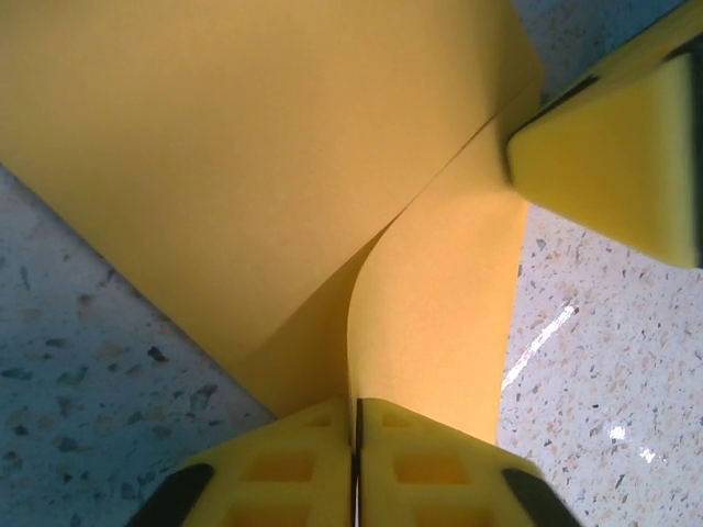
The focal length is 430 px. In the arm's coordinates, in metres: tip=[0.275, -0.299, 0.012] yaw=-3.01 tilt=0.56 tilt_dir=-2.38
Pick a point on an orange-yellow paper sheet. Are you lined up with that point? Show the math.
Orange-yellow paper sheet: pixel (233, 147)
Going straight down, the gripper lands at: (352, 415)
Offset right in the picture ≈ -0.024 m
Offset up in the picture ≈ 0.057 m
Picture right, in the arm's axes = (cos(yaw), sin(yaw)) = (cos(-3.01), sin(-3.01)) = (-0.991, -0.131)
Picture up, in the arm's axes = (-sin(yaw), cos(yaw)) = (0.131, -0.991)
Move = offset right × picture right + offset up × picture up = -0.024 × (-0.991, -0.131) + 0.057 × (0.131, -0.991) = (0.031, -0.053) m
Goal = tip + move = (0.275, -0.299) + (0.031, -0.053) = (0.306, -0.352) m
Length of the move = √(0.031² + (-0.053)²) = 0.061 m
Lined up (within 0.02 m)? 0.061 ≥ 0.02, so no
